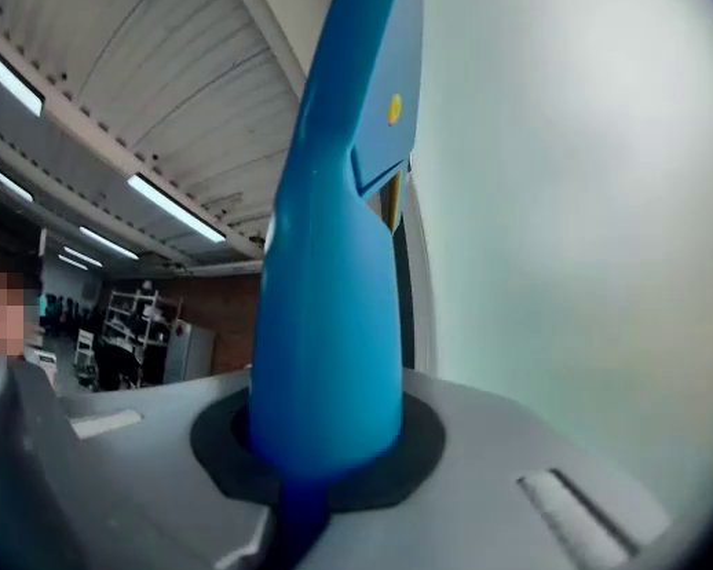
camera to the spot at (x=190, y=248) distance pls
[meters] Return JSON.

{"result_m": 2.93}

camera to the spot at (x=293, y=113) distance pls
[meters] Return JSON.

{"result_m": 1.05}

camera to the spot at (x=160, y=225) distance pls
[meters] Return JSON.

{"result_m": 2.16}

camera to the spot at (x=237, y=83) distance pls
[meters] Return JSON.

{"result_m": 0.77}

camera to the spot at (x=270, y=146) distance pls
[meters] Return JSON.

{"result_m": 1.28}

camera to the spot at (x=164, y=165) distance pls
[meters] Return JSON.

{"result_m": 1.25}

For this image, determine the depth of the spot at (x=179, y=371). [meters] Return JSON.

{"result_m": 2.24}

